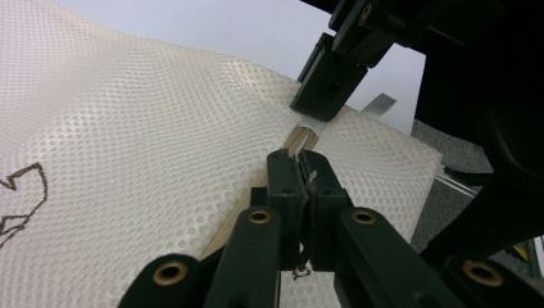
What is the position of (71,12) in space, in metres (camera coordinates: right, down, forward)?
(-0.180, -0.127, 0.247)

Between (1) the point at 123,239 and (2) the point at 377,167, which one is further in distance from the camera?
(2) the point at 377,167

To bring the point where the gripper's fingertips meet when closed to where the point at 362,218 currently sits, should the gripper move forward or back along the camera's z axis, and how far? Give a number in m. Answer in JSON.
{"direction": "back", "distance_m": 0.042}

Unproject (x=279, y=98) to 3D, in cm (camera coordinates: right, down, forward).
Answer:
(0.5, -3.6, 18.1)

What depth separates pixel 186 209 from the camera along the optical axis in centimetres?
12.8

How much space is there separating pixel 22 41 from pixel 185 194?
8.12 inches

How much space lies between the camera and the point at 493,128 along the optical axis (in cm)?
25.6

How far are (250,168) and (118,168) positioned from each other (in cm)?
8.4

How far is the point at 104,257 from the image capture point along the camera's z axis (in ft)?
0.376

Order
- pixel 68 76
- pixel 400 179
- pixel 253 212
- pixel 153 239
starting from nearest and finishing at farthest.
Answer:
pixel 253 212, pixel 153 239, pixel 400 179, pixel 68 76

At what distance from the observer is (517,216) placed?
0.306 m

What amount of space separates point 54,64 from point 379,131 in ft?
0.806

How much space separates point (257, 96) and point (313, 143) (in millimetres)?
48

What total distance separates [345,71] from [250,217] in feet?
0.365

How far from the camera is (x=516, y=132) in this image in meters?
0.252

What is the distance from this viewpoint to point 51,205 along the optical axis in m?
0.151

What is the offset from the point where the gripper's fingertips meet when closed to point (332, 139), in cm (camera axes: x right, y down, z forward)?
(2.8, -1.7, 5.9)

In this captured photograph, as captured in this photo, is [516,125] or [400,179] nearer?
[400,179]

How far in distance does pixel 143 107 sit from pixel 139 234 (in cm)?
10.5

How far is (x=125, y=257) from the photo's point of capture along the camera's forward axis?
0.114 meters

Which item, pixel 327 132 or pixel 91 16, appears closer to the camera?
pixel 327 132

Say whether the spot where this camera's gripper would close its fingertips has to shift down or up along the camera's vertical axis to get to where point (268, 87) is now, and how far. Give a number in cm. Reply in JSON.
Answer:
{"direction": "up", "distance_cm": 5.1}

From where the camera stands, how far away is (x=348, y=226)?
0.217ft

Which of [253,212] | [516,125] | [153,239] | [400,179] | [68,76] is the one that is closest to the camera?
[253,212]

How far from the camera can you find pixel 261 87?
182 millimetres

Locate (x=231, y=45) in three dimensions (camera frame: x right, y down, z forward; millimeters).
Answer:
(-41, -110, 282)

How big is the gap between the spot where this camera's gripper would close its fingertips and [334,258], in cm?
4.3
